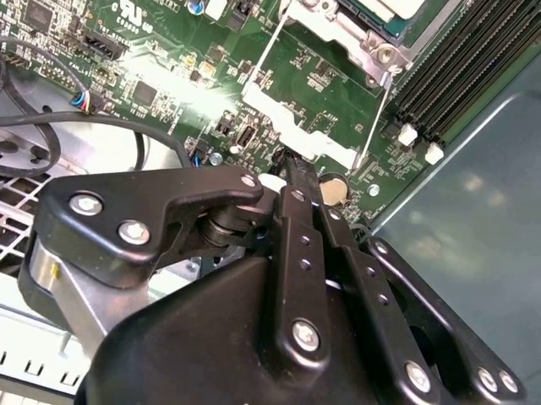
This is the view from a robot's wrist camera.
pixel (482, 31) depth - 16.7 cm.
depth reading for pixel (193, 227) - 11.4 cm.
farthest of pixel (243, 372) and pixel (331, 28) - Pixel (331, 28).
